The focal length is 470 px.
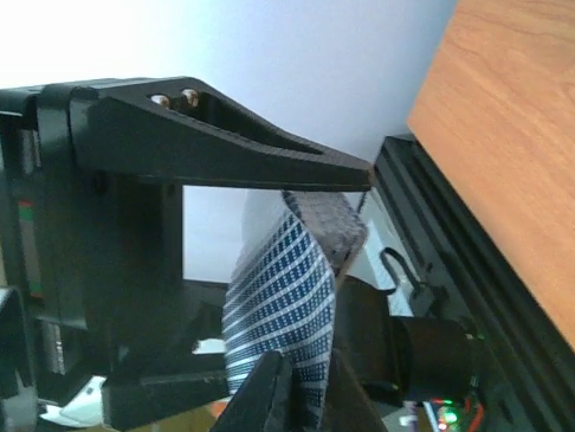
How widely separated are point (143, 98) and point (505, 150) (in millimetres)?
305

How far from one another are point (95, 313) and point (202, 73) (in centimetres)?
41.9

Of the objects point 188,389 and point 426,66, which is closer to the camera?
point 188,389

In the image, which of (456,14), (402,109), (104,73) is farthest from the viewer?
(402,109)

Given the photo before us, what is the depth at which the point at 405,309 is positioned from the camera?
18.22 inches

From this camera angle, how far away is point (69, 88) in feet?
0.383

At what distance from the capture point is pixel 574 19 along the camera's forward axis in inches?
11.74

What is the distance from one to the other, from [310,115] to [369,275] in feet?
0.671

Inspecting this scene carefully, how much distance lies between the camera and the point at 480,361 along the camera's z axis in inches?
13.14

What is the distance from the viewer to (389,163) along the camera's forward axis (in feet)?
1.825

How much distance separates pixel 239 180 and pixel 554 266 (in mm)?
249

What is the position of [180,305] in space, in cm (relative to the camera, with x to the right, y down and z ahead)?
(-4.1, 3.4, 17.8)

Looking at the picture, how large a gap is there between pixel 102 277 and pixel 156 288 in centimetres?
3.1

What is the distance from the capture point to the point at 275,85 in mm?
529

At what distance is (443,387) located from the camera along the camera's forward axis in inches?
12.99

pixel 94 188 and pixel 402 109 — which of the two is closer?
pixel 94 188

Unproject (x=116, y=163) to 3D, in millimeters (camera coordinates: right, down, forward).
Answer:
(-44, -13, 120)

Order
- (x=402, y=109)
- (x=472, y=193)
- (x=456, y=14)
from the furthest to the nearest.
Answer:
(x=402, y=109) → (x=456, y=14) → (x=472, y=193)

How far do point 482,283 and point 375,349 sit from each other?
119 millimetres

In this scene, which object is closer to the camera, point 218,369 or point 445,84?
point 218,369

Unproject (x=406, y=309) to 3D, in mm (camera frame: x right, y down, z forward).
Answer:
(119, 93, 460)

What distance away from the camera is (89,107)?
115 mm

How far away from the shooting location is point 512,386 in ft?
0.997
